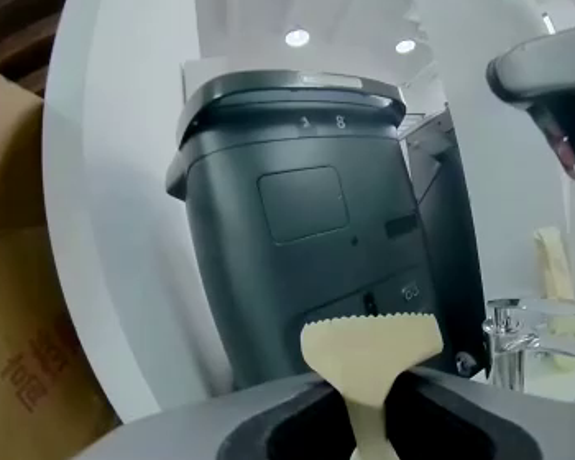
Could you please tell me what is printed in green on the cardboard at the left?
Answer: The printing on the cardboard is reddish rather than green, and it looks like East Asian characters.
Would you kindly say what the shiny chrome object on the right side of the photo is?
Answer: It is a faucet.
If I'm looking through this camera, how far away is the spot located at (372, 357) in cm? Format: JSON
Answer: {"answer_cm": 8.1}
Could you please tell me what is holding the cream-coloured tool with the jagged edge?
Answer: The cream-coloured tool is held between the black fingers of the gripper.
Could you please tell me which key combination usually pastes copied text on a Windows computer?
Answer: Ctrl+V
